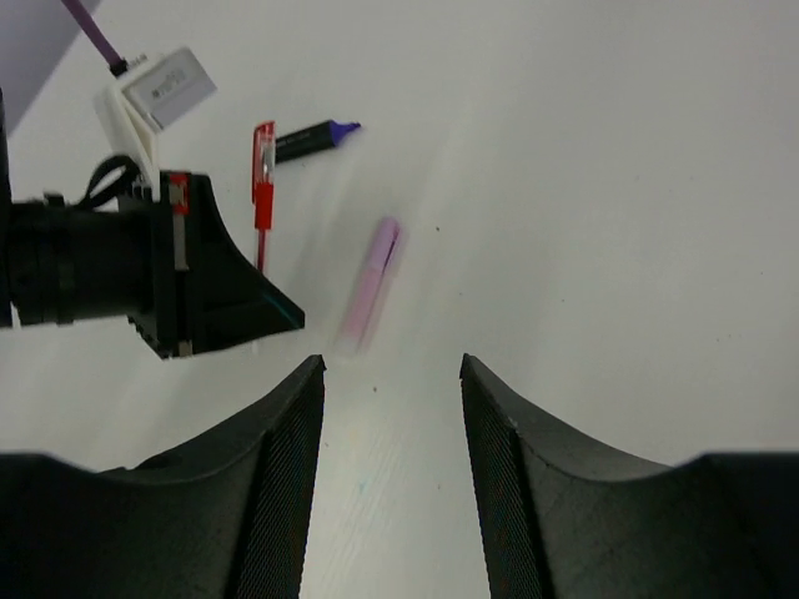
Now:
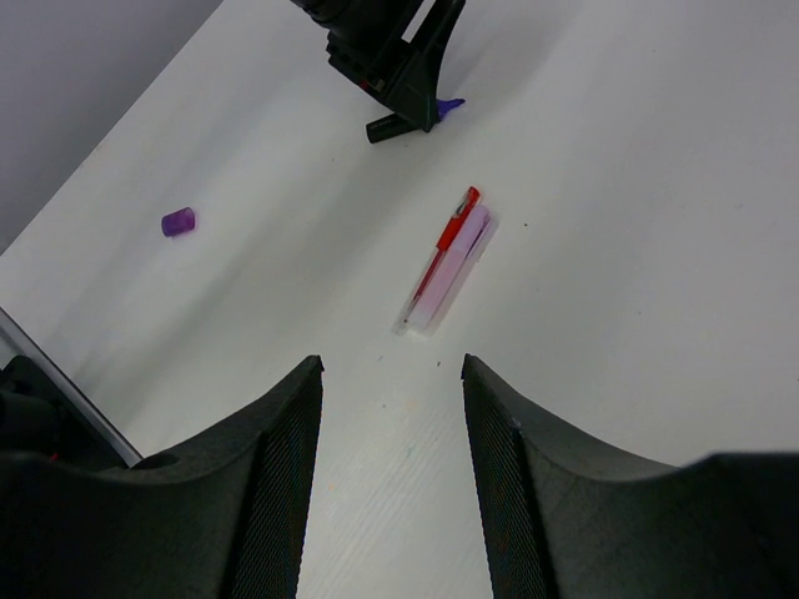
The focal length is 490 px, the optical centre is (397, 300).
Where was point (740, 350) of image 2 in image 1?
[661, 320]
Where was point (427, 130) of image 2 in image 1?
[325, 151]
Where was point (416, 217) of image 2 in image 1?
[326, 240]
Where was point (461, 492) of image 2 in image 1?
[420, 518]
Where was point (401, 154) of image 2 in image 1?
[300, 175]
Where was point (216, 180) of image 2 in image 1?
hidden
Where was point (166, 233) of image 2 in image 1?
hidden
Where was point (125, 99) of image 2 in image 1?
out of view
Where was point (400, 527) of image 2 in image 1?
[365, 569]
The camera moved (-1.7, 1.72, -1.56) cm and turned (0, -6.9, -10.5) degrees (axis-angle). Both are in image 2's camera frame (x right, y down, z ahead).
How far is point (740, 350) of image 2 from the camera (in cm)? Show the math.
Match in image 1: (661, 320)
Lens distortion: small
Corrected for the turn = (661, 320) rotated by (0, 6.9, 10.5) degrees = (734, 379)
Disparity in y = 379 - 350 = 29 px
Pixels from centre = 379 - 300 = 79 px
Depth = (focal length * move down - pixels from centre * move ahead) / disparity = (490 * 1.72 - 79 * (-1.56)) / 29 = (842.8 - (-123.24)) / 29 = 966.04 / 29 = 33.3 cm
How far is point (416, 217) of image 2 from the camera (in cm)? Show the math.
Match in image 1: (326, 240)
Lens distortion: small
Corrected for the turn = (326, 240) rotated by (0, 6.9, 10.5) degrees = (397, 234)
Disparity in x = 397 - 416 = -19 px
Pixels from centre = 397 - 397 = 0 px
Depth = (focal length * move right - pixels from centre * move ahead) / disparity = (490 * (-1.7) - 0 * (-1.56)) / (-19) = (-833 - 0) / (-19) = -833 / (-19) = 43.8 cm
